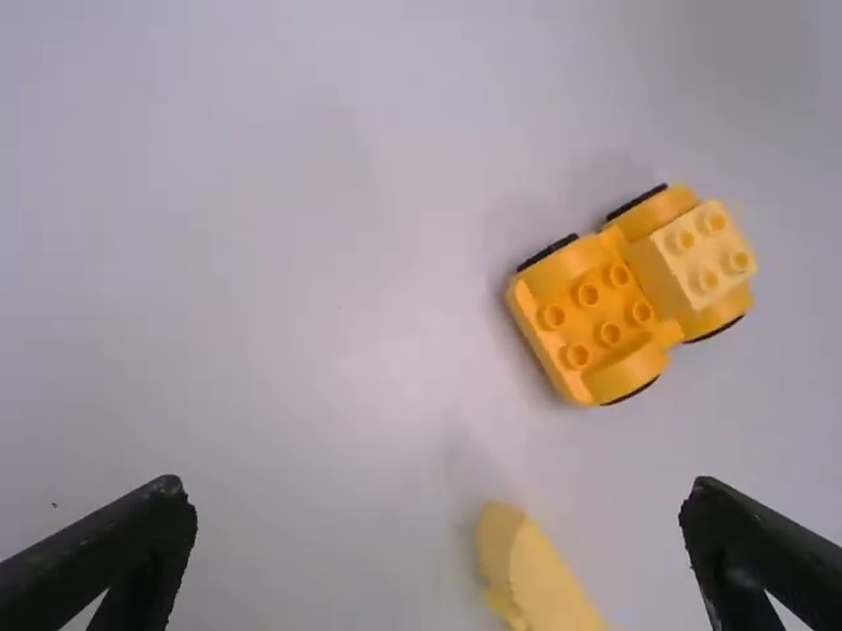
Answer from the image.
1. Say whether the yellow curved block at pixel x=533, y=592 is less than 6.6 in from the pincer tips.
Yes
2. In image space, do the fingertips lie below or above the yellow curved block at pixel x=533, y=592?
Above
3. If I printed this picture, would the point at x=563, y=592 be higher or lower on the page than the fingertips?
Lower
